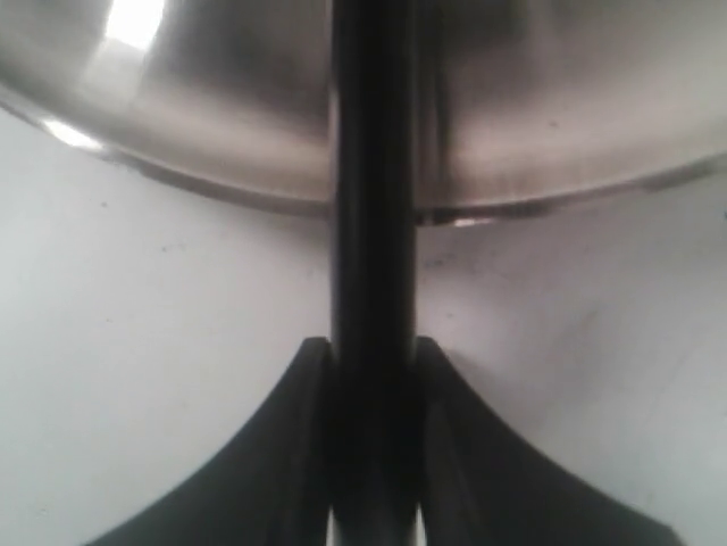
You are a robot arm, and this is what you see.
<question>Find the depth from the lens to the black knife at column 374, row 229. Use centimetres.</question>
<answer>Roughly 9.7cm from the viewpoint.</answer>
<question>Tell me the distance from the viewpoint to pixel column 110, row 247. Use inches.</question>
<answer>4.9in, roughly.</answer>
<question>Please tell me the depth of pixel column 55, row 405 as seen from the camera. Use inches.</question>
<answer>About 5.6in from the camera.</answer>
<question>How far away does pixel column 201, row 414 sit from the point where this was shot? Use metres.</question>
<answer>The depth is 0.137m.</answer>
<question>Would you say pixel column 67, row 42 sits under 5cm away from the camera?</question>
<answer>no</answer>
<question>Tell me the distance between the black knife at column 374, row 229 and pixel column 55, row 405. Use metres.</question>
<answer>It's about 0.102m.</answer>
